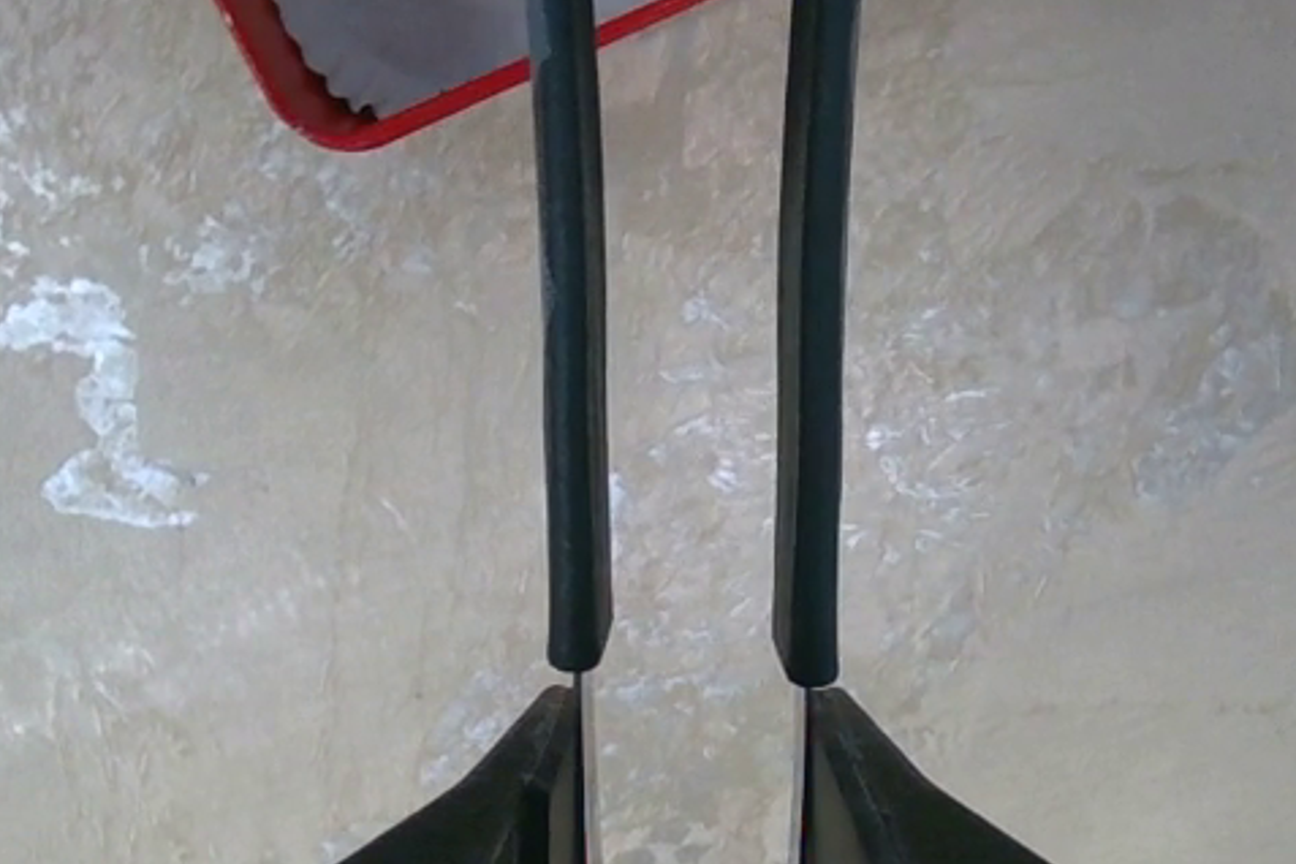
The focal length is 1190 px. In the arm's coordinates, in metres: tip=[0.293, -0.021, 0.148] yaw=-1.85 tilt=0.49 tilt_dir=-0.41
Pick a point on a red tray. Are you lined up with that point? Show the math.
Red tray: pixel (346, 129)
Where the gripper would land: (660, 417)
Offset right in the image ≈ -0.052 m
Offset up in the image ≈ 0.066 m
Image right, in the arm's axes = (cos(yaw), sin(yaw)) = (cos(-1.85), sin(-1.85)) = (-0.276, -0.961)
Image up, in the arm's axes = (-sin(yaw), cos(yaw)) = (0.961, -0.276)
Move = offset right × image right + offset up × image up = -0.052 × (-0.276, -0.961) + 0.066 × (0.961, -0.276) = (0.078, 0.032) m
Goal = tip + move = (0.293, -0.021) + (0.078, 0.032) = (0.371, 0.011) m
Distance to move = √(0.078² + 0.032²) = 0.084 m
Lined up (within 0.02 m)? 0.084 ≥ 0.02, so no
